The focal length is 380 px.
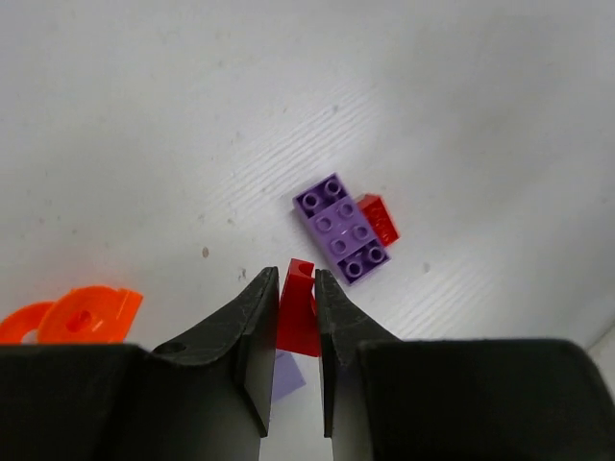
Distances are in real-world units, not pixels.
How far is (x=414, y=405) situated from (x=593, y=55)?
36.7 centimetres

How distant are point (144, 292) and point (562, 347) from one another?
230 millimetres

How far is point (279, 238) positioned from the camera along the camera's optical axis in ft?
0.79

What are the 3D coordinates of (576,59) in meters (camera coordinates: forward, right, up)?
(0.286, 0.204, 0.136)

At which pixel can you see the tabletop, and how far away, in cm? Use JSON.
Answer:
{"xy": [192, 96], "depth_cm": 24.5}

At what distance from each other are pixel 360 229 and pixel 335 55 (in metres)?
0.13

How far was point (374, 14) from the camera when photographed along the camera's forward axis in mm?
269

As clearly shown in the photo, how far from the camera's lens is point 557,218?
268 mm

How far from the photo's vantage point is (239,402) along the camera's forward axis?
0.240ft

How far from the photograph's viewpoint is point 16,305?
8.51 inches

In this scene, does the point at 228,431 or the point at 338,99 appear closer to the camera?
the point at 228,431

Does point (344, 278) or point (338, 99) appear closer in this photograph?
point (344, 278)

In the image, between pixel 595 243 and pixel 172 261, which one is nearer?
pixel 172 261

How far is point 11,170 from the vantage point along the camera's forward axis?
0.738 ft

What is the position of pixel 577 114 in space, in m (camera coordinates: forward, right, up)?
(0.280, 0.201, 0.091)

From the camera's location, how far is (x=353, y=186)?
0.823ft

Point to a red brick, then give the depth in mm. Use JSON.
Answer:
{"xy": [297, 331], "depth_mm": 145}

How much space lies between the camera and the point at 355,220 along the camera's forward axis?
22.8 centimetres

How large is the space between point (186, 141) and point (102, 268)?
9.4 cm
